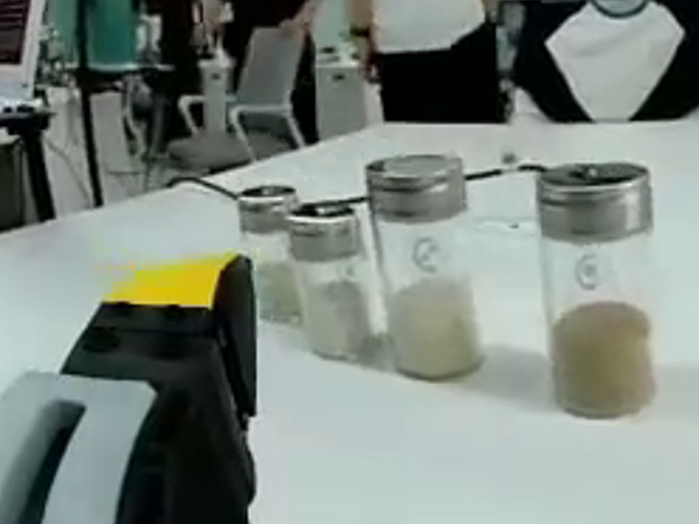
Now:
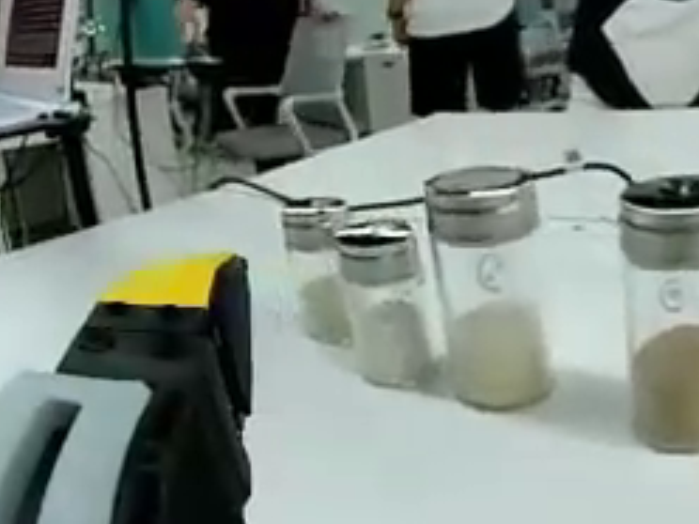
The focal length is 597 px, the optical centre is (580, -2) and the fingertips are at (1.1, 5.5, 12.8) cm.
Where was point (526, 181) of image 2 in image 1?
[460, 171]
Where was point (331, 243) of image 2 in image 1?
[281, 225]
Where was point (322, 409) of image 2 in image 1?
[275, 381]
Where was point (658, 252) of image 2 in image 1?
[567, 223]
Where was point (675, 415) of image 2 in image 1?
[591, 384]
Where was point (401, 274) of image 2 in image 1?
[344, 252]
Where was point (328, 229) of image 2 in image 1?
[279, 213]
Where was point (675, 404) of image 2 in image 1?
[591, 373]
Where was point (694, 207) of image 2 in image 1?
[601, 185]
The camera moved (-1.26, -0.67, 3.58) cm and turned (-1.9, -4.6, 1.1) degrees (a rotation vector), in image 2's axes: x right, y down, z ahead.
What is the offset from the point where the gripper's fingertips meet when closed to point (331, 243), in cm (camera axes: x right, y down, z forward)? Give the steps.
In image 1: (281, 225)
Lens distortion: too large to triangulate
Depth by eye ≈ 31.3 cm
Right of the camera ≈ -14.9 cm
Down from the camera ≈ 14.7 cm
Offset = (right, down, depth) - fingertips = (-14.9, 14.7, 31.3) - (1.1, 5.5, 12.8) = (-16.0, 9.2, 18.5) cm
Between the fingers? no
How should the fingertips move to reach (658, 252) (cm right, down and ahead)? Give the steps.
In image 1: (567, 223)
Lens distortion: too large to triangulate
Depth by eye ≈ 21.4 cm
Right of the camera ≈ 3.0 cm
Down from the camera ≈ 9.8 cm
Offset = (right, down, depth) - fingertips = (3.0, 9.8, 21.4) - (1.1, 5.5, 12.8) = (1.9, 4.3, 8.6) cm
Between the fingers? no
